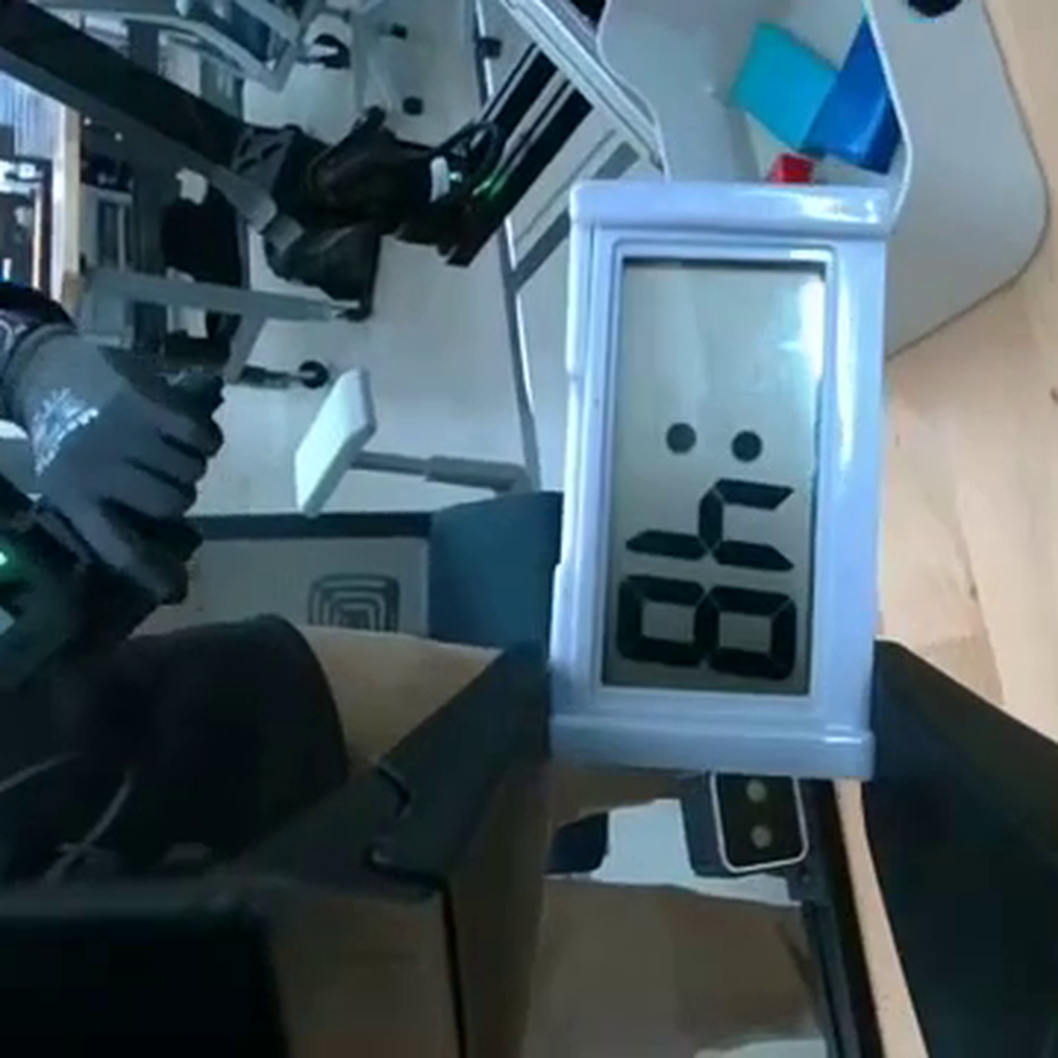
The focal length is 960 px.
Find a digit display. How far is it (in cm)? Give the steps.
Pixel: (721, 348)
Endpoints: (704, 688), (723, 263)
Span in pixels = √((723 - 704)² + (688 - 263)²) = 425 px
Physical span ≈ 4.3 cm
Distance = focal length × physical span / span in pixels = 960 × 4.3 / 425 = 9.7 cm
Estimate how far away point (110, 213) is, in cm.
328.1
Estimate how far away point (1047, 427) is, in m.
0.33
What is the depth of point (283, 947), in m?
0.04
